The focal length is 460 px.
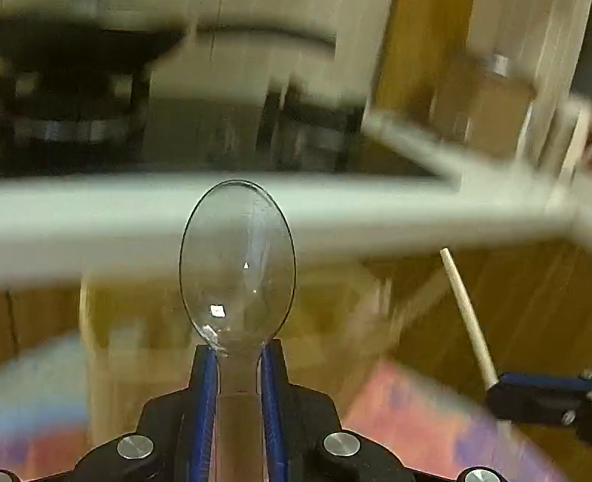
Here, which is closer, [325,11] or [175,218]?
[175,218]

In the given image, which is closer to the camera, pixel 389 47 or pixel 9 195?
pixel 9 195

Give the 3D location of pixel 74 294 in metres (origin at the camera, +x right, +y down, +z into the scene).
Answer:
(-0.207, 0.050, 0.391)

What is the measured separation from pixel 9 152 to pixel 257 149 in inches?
12.77

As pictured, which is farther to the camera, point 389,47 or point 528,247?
point 389,47

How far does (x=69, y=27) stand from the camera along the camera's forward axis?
1.347ft

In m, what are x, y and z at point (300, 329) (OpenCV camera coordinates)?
(0.004, 0.059, 0.304)

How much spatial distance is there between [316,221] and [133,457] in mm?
415

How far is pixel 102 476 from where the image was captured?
0.217 ft

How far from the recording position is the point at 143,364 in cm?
19.9

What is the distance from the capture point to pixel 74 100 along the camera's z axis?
54.0cm

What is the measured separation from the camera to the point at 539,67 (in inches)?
48.35

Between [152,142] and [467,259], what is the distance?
1.740 ft

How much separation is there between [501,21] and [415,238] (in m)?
1.145

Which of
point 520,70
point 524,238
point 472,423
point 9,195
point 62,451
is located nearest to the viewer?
point 62,451

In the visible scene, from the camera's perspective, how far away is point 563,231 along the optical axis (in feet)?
2.921

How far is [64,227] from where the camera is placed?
1.110ft

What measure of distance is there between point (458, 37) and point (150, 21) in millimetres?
1057

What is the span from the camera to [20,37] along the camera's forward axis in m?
0.408

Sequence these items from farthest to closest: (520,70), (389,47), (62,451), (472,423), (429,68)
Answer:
(429,68), (389,47), (520,70), (472,423), (62,451)

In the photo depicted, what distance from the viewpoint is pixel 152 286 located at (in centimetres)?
26.2

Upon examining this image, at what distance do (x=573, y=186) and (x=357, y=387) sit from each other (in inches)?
46.04

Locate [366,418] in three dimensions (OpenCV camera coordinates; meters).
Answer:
(0.068, 0.162, 0.394)
